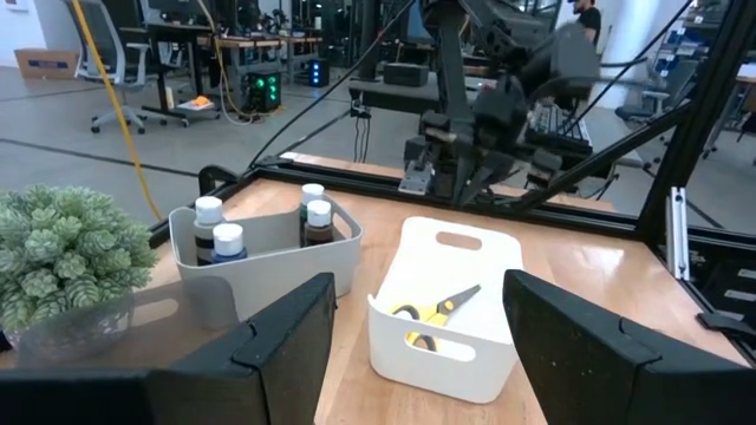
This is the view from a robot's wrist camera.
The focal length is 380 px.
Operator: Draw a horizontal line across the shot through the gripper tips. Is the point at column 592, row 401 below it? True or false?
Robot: true
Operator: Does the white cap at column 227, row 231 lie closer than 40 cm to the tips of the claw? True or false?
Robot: true
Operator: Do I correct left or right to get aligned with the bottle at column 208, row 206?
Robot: left
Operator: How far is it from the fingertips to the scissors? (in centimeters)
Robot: 31.3 cm
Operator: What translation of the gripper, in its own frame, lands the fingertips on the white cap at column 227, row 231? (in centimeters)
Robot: 15.7 cm to the left, 8.3 cm down and 23.9 cm forward
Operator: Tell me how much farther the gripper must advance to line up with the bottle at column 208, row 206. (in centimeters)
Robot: 29.3 cm
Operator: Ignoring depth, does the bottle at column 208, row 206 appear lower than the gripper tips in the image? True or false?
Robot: false
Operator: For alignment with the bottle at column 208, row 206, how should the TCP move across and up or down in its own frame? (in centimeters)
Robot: 19.8 cm to the left and 7.4 cm down
